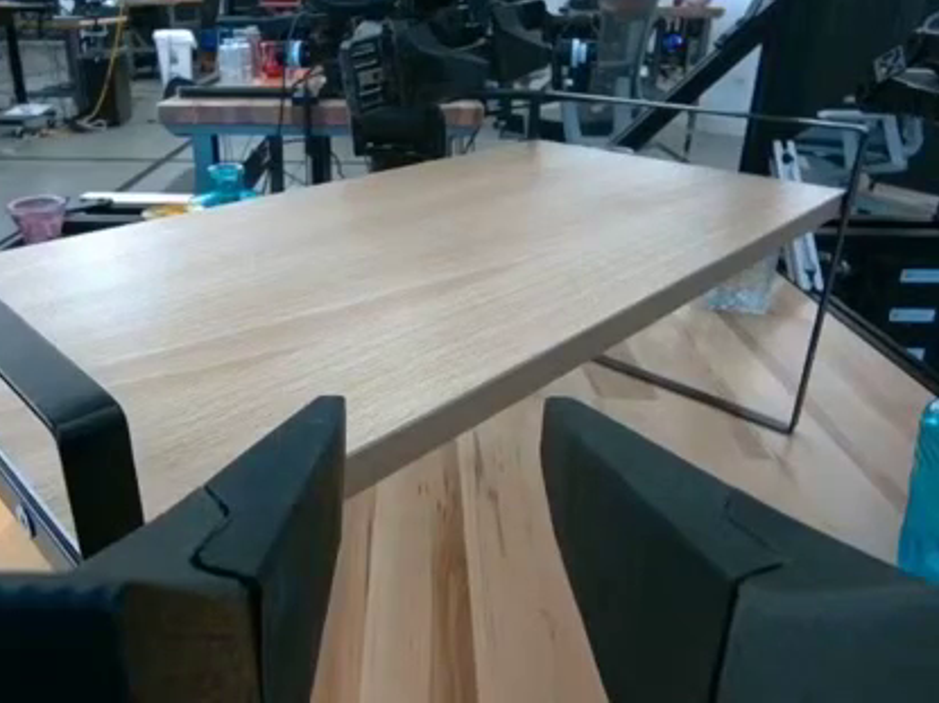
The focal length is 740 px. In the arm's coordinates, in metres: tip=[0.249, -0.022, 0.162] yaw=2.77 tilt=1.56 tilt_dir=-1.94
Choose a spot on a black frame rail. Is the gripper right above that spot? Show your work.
Black frame rail: pixel (78, 410)
Where the gripper would land: (448, 609)
Error right in the picture ~ -0.058 m
Error up in the picture ~ 0.004 m
Picture right, in the arm's axes = (cos(yaw), sin(yaw)) = (cos(2.77), sin(2.77)) = (-0.932, 0.363)
Picture up, in the arm's axes = (-sin(yaw), cos(yaw)) = (-0.363, -0.932)
Move = error right * picture right + error up * picture up = -0.058 * (-0.932, 0.363) + 0.004 * (-0.363, -0.932) = (0.053, -0.025) m
New position = tip + move = (0.249, -0.022) + (0.053, -0.025) = (0.302, -0.047) m
Length of the move = sqrt(0.053**2 + (-0.025)**2) = 0.059 m
Lined up (within 0.02 m)? 0.059 >= 0.02, so no
